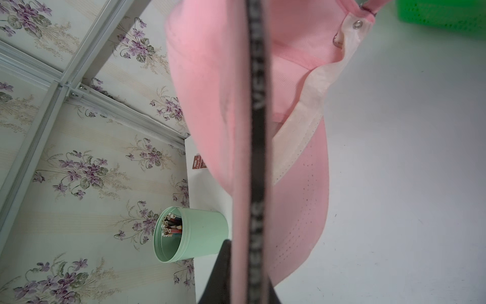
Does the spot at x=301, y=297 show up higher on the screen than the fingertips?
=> No.
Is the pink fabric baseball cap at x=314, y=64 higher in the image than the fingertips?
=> Yes.
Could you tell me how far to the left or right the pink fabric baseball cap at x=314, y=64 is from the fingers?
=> 0.075 m to the right, approximately.
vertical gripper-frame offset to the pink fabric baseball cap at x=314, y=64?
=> I'd say 0.082 m up.
